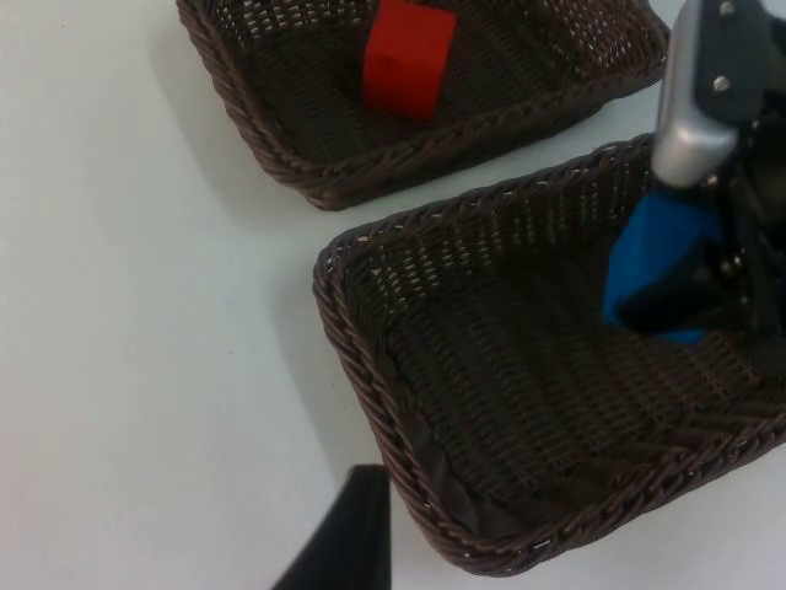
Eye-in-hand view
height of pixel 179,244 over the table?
roughly 0.0 centimetres

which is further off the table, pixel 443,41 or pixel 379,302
pixel 443,41

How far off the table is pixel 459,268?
roughly 2.3 centimetres

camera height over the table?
roughly 40.2 centimetres

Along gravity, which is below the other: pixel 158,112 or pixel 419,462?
pixel 158,112

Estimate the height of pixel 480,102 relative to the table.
roughly 1.6 centimetres

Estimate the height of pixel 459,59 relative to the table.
roughly 1.6 centimetres

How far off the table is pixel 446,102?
roughly 1.6 centimetres

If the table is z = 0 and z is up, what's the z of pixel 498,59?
roughly 1.6 centimetres

